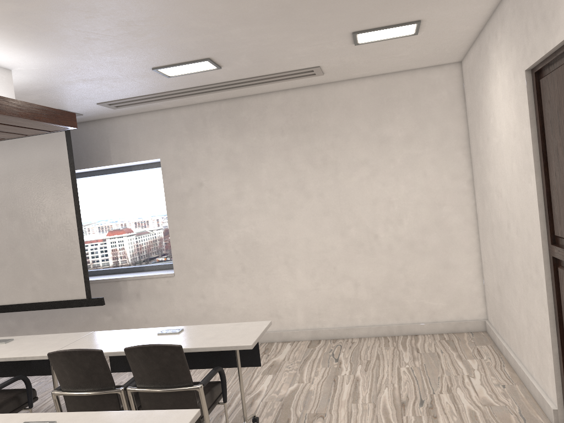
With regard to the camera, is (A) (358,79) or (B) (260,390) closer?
(B) (260,390)

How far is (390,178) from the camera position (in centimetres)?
546

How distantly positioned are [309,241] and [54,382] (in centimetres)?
297

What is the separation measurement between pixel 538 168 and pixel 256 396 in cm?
289

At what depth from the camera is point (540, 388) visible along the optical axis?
11.6 feet

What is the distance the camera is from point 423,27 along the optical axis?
390cm

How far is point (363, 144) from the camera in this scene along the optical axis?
5.50 m

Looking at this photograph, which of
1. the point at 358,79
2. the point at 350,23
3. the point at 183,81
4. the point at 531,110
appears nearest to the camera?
the point at 531,110

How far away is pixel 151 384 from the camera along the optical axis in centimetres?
298

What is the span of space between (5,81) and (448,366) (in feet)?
14.5

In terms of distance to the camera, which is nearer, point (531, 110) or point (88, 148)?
point (531, 110)

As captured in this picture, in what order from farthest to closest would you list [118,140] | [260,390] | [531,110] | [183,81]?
[118,140] → [183,81] → [260,390] → [531,110]

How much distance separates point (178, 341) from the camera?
3.45 m

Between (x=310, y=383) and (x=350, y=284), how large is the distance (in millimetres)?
1488

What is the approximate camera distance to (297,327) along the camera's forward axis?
5.77 metres

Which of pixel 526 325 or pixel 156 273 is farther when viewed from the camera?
pixel 156 273

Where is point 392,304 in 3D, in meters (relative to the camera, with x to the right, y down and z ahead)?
(1.26, 1.05, 5.53)

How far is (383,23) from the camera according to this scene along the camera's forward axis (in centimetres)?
371

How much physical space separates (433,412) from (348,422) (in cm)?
63

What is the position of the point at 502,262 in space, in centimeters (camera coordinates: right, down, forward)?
(196, 45, 433)

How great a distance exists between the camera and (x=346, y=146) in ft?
18.2

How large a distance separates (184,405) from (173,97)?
346 centimetres

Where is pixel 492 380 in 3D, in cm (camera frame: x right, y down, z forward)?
(175, 140, 405)
